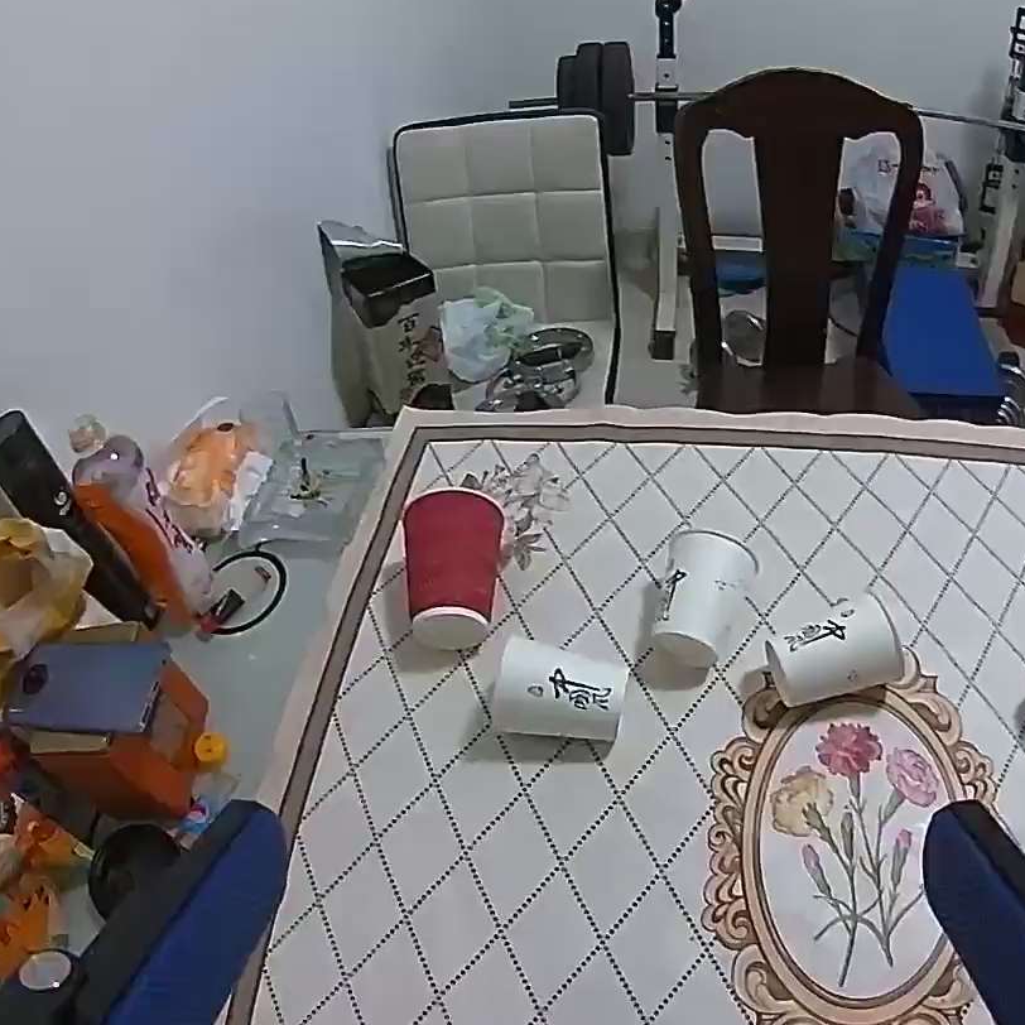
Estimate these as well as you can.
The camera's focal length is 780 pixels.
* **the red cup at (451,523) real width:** 7.2 centimetres.
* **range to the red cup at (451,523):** 60.3 centimetres.
